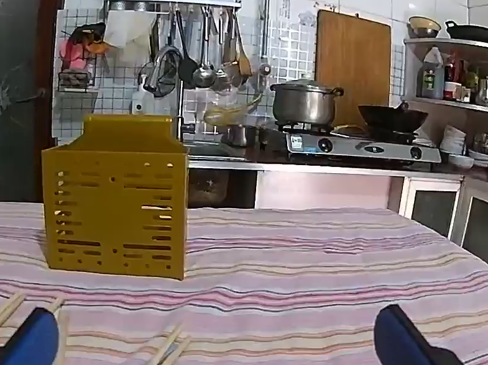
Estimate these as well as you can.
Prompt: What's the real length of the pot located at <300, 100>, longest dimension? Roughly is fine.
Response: 24 centimetres

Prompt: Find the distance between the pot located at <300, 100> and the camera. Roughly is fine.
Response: 137 centimetres

